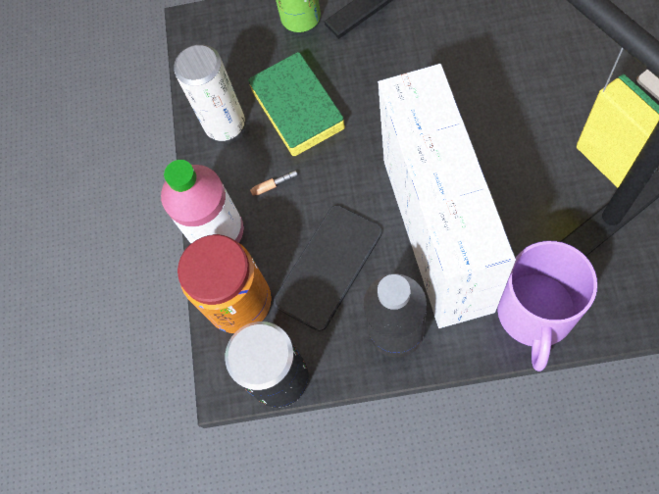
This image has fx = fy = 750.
Q1. Taking depth into account, what's the distance between the phone near (328, 268) and the plug near (271, 183)?
(1) 61 millimeters
(2) 268 millimeters
(3) 128 millimeters
(4) 29 millimeters
A1. 3

Q2. Roughly how far is the jar near (224, 282) from the can near (267, 364) in the actual scene?
(1) 93 millimeters
(2) 53 millimeters
A2. 1

Q3. How long would a straight line from pixel (453, 233) to pixel (228, 330) be?
(1) 179 millimeters
(2) 293 millimeters
A3. 2

Q4. depth of pixel (481, 246)
(1) 2005 millimeters
(2) 1155 millimeters
(3) 383 millimeters
(4) 665 millimeters
A4. 4

Q5. whether the jar near (224, 282) is farther from the viewer than the plug near (271, 183)
(1) No
(2) Yes
A5. 1

Q6. At what distance from the camera does pixel (133, 65) appear?
(1) 3902 millimeters
(2) 384 millimeters
(3) 831 millimeters
(4) 1801 millimeters
A6. 4

